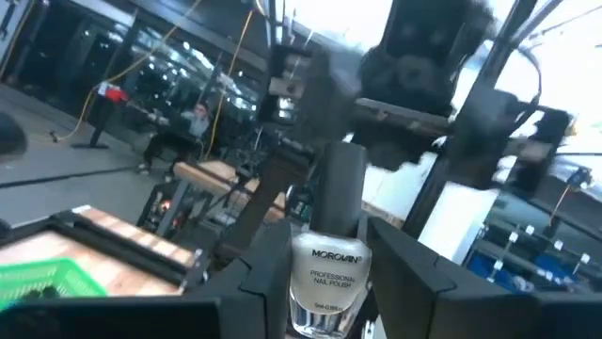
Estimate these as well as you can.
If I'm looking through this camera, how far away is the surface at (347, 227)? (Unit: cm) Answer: 10.1 centimetres
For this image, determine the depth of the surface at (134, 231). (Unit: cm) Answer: 82.2 centimetres
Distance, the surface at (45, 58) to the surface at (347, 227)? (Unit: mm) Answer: 5616 millimetres
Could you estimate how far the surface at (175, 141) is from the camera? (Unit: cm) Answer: 403.5 centimetres
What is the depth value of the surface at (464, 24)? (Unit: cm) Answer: 18.4 centimetres
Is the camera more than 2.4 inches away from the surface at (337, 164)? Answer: yes
